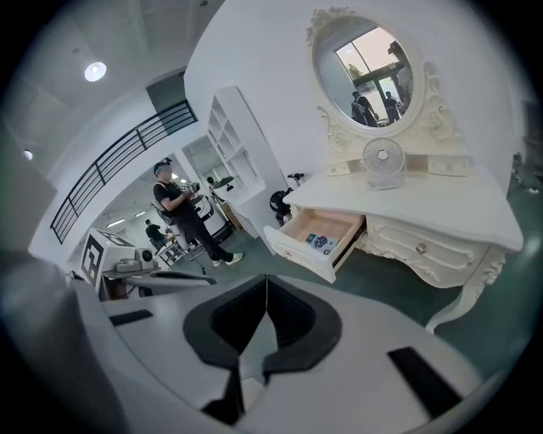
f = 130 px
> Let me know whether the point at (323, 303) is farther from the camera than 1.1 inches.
Yes
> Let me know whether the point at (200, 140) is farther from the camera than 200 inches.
No
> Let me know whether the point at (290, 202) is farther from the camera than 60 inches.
No
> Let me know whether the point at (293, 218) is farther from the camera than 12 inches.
Yes
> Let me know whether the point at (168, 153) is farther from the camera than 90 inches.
Yes
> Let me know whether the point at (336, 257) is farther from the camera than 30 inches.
No
